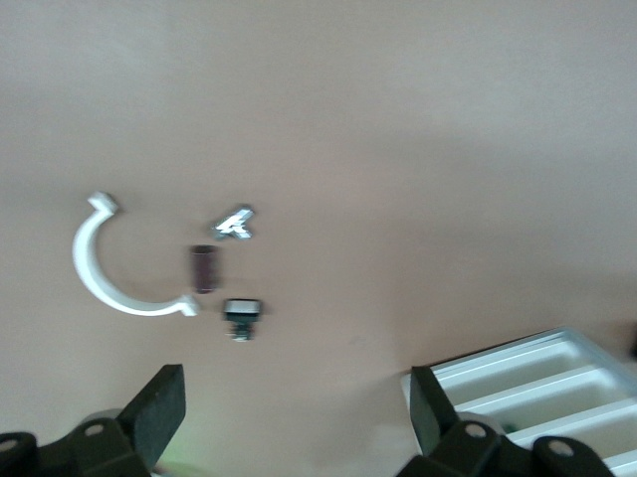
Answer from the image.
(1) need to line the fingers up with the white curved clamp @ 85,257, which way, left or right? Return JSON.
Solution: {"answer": "left"}
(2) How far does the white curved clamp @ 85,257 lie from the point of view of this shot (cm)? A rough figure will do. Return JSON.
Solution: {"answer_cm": 50}
